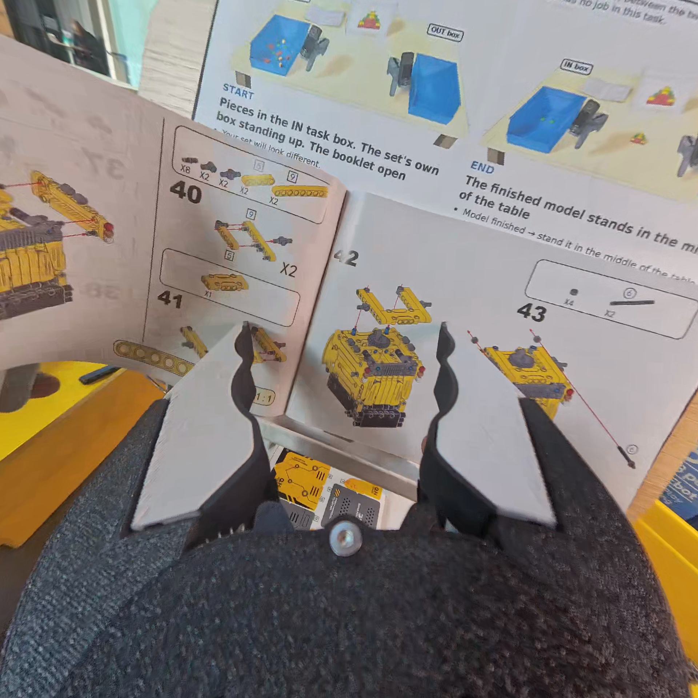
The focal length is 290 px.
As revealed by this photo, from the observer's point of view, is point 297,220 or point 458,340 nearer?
point 458,340

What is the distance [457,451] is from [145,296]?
15.9 centimetres

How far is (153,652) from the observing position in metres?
0.04

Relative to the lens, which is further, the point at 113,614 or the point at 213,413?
the point at 213,413

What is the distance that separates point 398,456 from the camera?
6.48 inches

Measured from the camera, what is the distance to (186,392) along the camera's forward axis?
89 mm

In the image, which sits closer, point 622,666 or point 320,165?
point 622,666

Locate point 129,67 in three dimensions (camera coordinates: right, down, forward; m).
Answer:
(-3.094, -3.959, 4.123)

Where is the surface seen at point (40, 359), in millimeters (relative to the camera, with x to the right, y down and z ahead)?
(-154, 5, 146)

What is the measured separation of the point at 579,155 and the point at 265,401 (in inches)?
7.58

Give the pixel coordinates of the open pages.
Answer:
(434,340)

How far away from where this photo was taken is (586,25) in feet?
0.42

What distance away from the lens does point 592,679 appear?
38 millimetres

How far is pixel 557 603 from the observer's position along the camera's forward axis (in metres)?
0.04

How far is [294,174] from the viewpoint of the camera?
5.27 inches

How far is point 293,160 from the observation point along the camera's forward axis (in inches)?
5.28

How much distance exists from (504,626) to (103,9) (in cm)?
683.5

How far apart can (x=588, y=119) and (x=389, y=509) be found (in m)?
0.32
